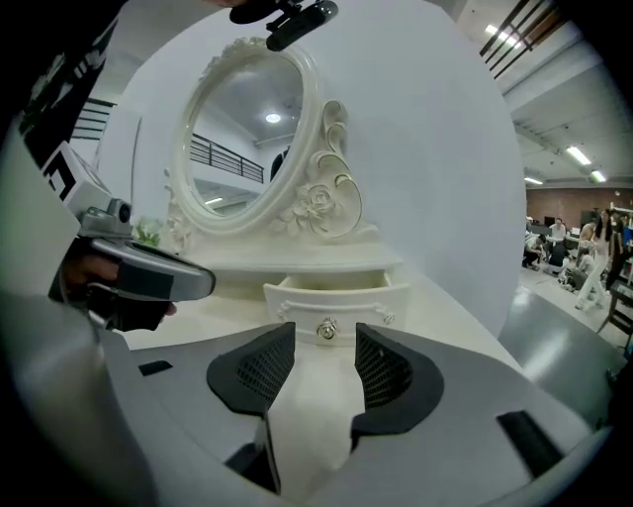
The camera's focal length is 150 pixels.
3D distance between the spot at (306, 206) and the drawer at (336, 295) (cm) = 21.2
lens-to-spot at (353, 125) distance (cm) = 26.0
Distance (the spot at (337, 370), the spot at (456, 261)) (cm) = 36.9
